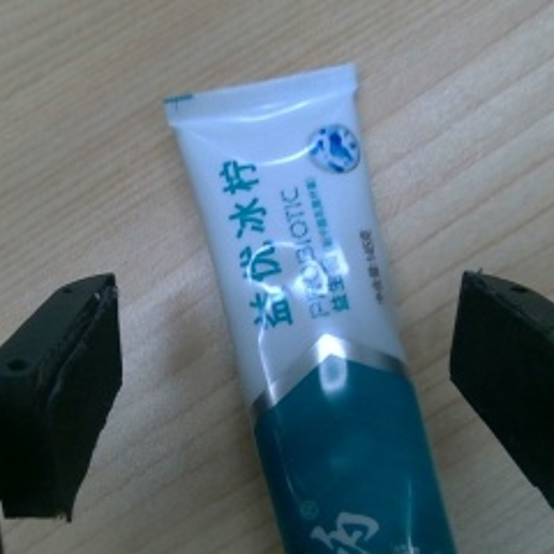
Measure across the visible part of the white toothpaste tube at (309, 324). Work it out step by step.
True size: about 3.2 cm
Edge pixels: (235, 340), (386, 309)
Size in the image = sqrt((386 - 235)^2 + (340 - 309)^2) = 154 px
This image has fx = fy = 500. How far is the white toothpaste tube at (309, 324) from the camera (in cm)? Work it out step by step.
Distance from the camera = focal length * true size / size in the image = 500 * 3.2 / 154 = 10.4 cm
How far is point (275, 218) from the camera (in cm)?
10.8
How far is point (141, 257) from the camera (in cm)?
12.9
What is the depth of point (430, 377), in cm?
11.6
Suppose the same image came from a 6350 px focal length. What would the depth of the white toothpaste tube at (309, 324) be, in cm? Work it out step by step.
Distance from the camera = focal length * true size / size in the image = 6350 * 3.2 / 154 = 131.9 cm
